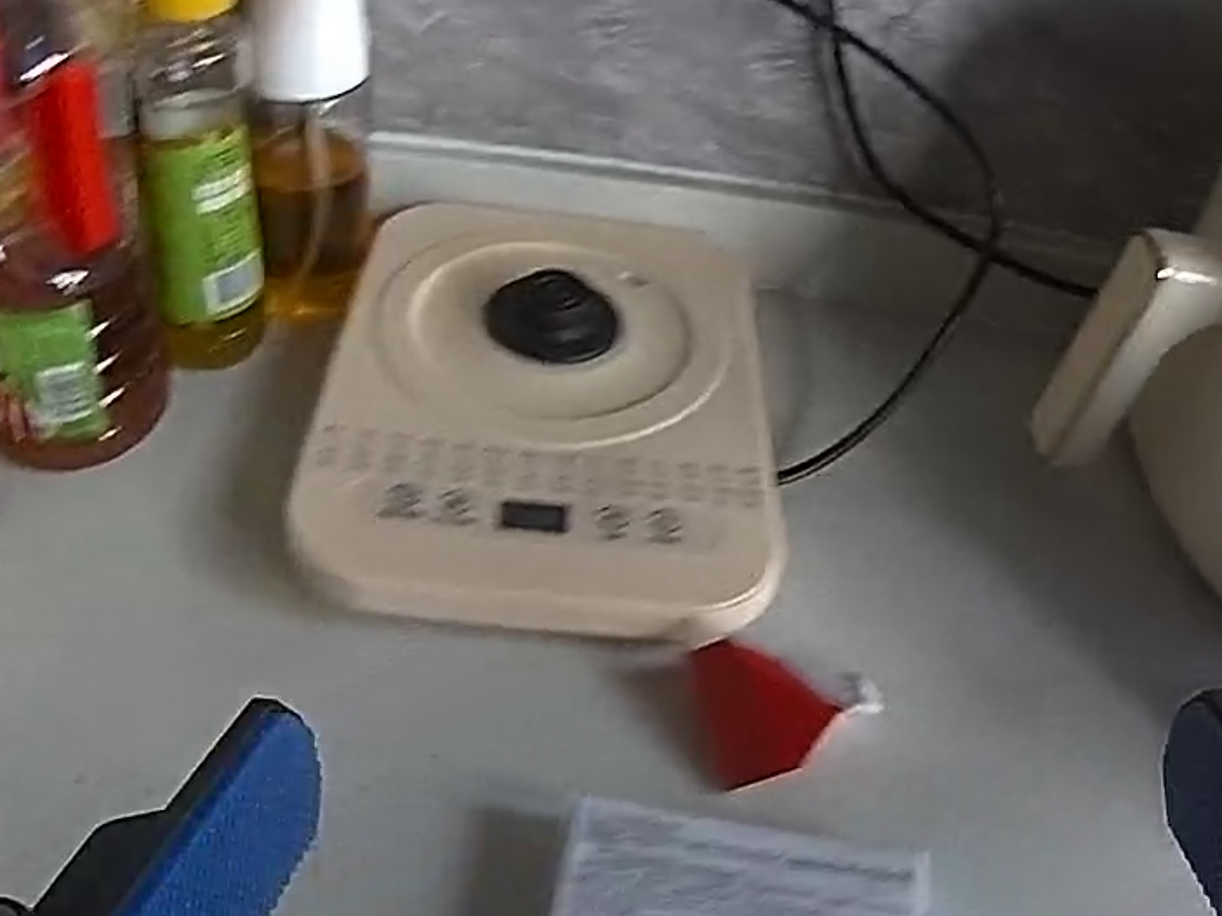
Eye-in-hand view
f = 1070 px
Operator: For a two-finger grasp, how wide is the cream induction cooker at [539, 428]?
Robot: approx. 17.1 cm
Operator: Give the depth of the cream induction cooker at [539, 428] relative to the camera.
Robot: approx. 38.8 cm
